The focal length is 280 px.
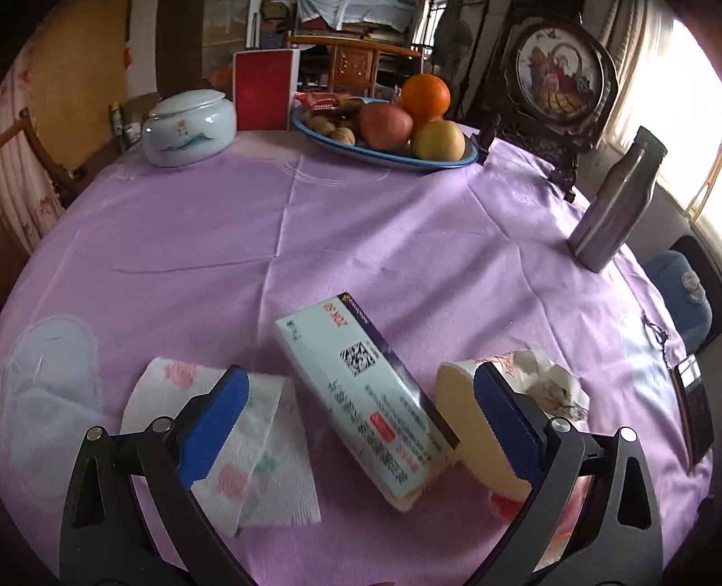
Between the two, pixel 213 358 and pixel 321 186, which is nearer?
pixel 213 358

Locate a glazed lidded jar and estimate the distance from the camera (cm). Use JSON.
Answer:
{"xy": [190, 129], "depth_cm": 23.9}

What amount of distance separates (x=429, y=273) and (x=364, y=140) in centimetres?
23.9

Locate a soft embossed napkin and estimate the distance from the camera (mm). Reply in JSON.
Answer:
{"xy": [266, 455], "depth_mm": 107}

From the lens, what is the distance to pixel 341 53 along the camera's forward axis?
75.9 centimetres

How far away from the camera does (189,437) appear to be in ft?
0.20

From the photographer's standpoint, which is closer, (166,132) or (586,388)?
(586,388)

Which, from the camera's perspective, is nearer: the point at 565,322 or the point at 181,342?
the point at 181,342

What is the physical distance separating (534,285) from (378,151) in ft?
0.87

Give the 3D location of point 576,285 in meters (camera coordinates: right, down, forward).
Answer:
(0.242, -0.003, 0.245)

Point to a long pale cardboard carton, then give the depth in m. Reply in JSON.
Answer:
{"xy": [368, 397], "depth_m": 0.115}

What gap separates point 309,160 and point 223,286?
0.21m

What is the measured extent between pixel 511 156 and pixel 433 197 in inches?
15.10

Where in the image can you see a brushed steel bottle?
(616,203)

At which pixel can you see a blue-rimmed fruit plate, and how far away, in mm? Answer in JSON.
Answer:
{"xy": [451, 161], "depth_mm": 340}

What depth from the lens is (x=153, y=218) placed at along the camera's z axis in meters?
0.21

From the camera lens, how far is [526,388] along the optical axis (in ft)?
0.43

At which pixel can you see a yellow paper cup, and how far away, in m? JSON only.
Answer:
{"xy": [465, 419], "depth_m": 0.121}

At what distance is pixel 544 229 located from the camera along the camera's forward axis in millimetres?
311

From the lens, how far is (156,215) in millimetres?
212

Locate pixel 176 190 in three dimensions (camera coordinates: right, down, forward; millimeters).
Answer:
(-203, -107, 241)

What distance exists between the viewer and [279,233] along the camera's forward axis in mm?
218

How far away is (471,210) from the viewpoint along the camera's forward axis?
29.6 centimetres
